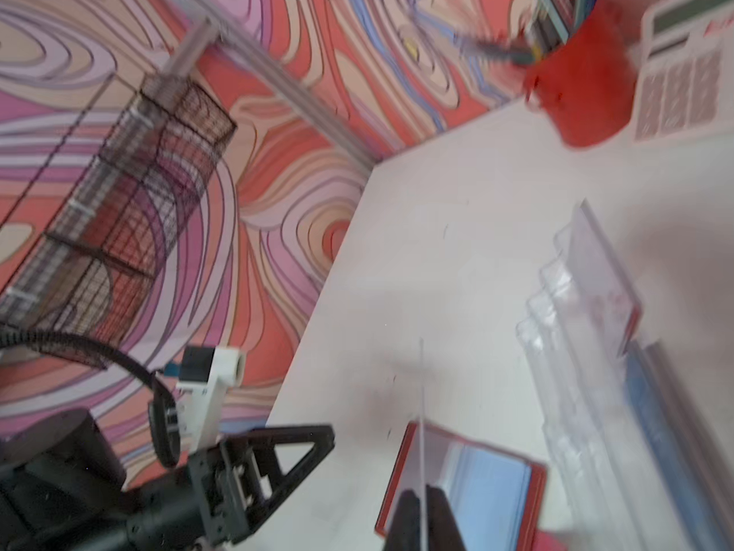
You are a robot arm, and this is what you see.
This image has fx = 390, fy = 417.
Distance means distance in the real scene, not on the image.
The Euclidean distance from point x=375, y=166 to point x=539, y=75 measures 54.5 centimeters.
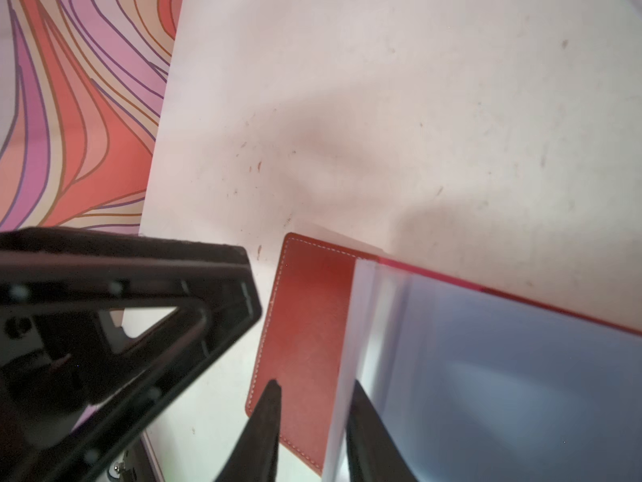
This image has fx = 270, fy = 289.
The Euclidean distance from point x=121, y=123 to point x=294, y=155 measures 39.9 centimeters.
